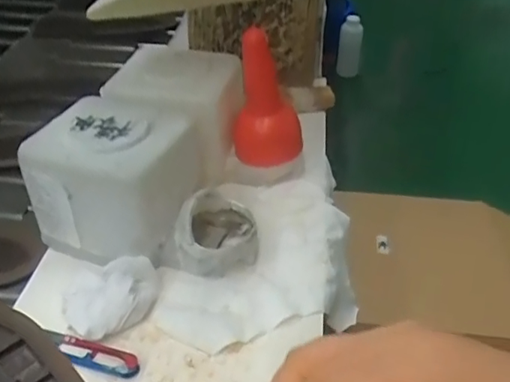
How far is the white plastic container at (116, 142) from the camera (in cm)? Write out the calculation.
Opposite edges: (41, 237), (242, 73)
Actual span ≈ 24.8 cm
Apparent span = √((242 − 41)² + (237 − 73)²) = 259 px
Focal length ≈ 540 px
Distance from the camera = focal length × actual span / apparent span = 540 × 24.8 / 259 = 51.7 cm
